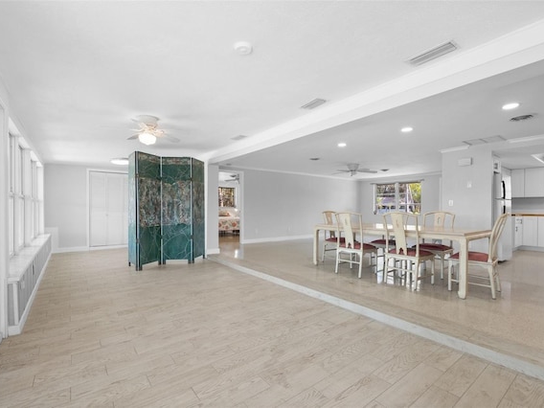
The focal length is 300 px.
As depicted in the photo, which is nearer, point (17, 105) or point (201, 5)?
point (201, 5)

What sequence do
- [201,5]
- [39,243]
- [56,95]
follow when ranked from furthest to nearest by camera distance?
1. [39,243]
2. [56,95]
3. [201,5]

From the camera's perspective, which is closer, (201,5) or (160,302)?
(201,5)

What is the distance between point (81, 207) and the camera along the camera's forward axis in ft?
25.5

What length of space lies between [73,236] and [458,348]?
8453 mm

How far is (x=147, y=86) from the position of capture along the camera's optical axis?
2.98 meters

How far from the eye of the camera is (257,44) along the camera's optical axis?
2.20 metres

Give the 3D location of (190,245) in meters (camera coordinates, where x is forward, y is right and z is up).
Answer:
(5.97, -1.64, -0.84)

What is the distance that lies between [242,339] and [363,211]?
10.1 metres

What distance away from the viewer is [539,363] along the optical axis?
2004 millimetres

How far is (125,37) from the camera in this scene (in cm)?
213

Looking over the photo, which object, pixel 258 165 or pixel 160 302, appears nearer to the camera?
pixel 160 302

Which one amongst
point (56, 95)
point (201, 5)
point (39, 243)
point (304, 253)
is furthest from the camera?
point (304, 253)

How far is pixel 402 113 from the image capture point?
295cm

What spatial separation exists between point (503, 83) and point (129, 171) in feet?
18.6

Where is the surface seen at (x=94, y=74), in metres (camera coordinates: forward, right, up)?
(2.70, -1.60, 1.17)

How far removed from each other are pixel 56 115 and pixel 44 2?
257 centimetres

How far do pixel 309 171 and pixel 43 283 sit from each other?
726 cm

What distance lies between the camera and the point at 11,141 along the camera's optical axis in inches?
168

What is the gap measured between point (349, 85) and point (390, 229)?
244 cm

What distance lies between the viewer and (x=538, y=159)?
6.18 meters

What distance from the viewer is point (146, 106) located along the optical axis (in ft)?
11.7

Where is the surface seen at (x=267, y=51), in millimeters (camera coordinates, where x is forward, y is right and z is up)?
(2296, -31, 1187)
